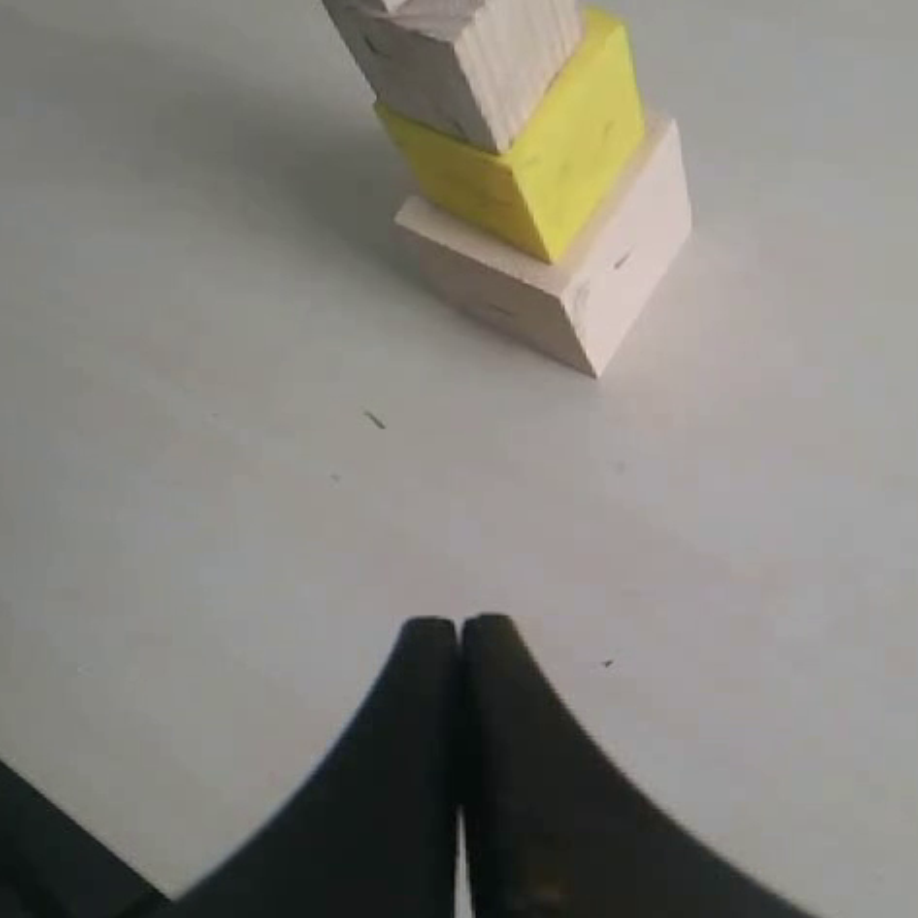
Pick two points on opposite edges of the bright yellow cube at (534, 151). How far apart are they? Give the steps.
Actual size ≈ 8.3 cm
Edge pixels: (429, 198), (641, 104)
Apparent size = √((641 − 429)² + (198 − 104)²) = 232 px
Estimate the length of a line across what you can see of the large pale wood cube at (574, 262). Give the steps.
Actual size ≈ 11.0 cm
Edge pixels: (451, 304), (690, 223)
Apparent size = √((690 − 451)² + (304 − 223)²) = 252 px
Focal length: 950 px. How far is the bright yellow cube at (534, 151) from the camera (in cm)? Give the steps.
Depth = focal length × actual size ÷ apparent size = 950 × 8.3 ÷ 232 = 34.0 cm
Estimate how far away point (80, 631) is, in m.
0.464
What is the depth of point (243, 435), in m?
0.469
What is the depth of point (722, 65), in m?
0.449
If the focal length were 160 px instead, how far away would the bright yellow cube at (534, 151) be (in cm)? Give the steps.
Depth = focal length × actual size ÷ apparent size = 160 × 8.3 ÷ 232 = 5.7 cm
